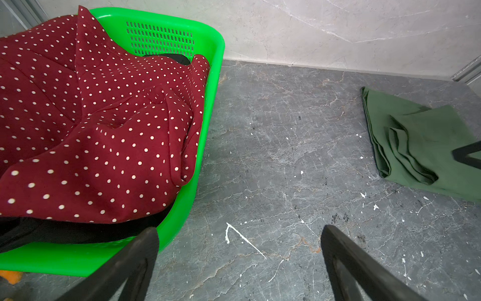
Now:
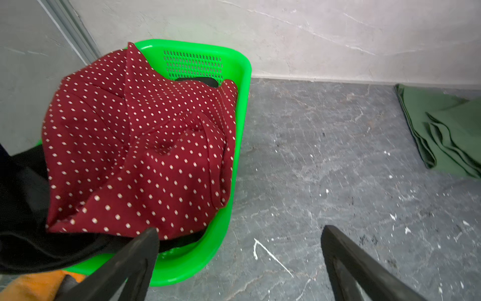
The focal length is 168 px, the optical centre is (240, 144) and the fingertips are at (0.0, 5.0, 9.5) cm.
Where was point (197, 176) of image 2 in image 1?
[154, 151]
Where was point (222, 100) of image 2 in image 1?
[192, 76]
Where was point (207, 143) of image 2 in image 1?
[168, 115]
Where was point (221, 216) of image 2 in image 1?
[184, 195]
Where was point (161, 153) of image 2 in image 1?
[113, 127]
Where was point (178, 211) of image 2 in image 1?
[131, 191]
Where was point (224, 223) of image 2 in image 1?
[187, 203]
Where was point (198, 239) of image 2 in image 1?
[160, 223]
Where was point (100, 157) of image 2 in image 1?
[39, 135]
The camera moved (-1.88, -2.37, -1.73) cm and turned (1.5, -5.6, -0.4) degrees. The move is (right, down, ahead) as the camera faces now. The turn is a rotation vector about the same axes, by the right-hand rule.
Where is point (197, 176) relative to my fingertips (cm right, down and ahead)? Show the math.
Same point in image 1: (154, 151)
Lens distortion: small
Corrected for the turn = (154, 151) rotated by (-1.5, 5.6, 0.4) degrees = (174, 154)
Disparity in x = 174 - 197 = -23 px
Pixels from centre = 174 - 240 = -66 px
Depth = (focal length * move right - pixels from centre * move ahead) / disparity = (168 * (-1.88) - (-66) * (-1.73)) / (-23) = (-315.84 - 114.18) / (-23) = -430.02 / (-23) = 18.7 cm
Right of the camera ≈ -4.7 cm
Down from the camera ≈ 3.4 cm
From the fingertips = (right, down, depth) - fingertips = (-4.7, 3.4, 18.7) - (0.0, 5.0, 9.5) = (-4.7, -1.6, 9.2) cm
If I closed now, would that point be between the fingertips? no
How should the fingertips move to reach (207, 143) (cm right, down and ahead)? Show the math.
Same point in image 1: (168, 115)
Lens distortion: small, but non-square pixels can throw off triangulation
Depth ≈ 21.0 cm
Right of the camera = (x - centre x) * depth / focal length = (207 - 240) * 21.0 / 168 = -4.1 cm
Down from the camera = (y - centre y) * depth / focal length = (143 - 144) * 21.0 / 168 = -0.1 cm
From the fingertips = (right, down, depth) - fingertips = (-4.1, -0.1, 21.0) - (0.0, 5.0, 9.5) = (-4.1, -5.1, 11.5) cm
If I closed now, would that point be between the fingertips? no
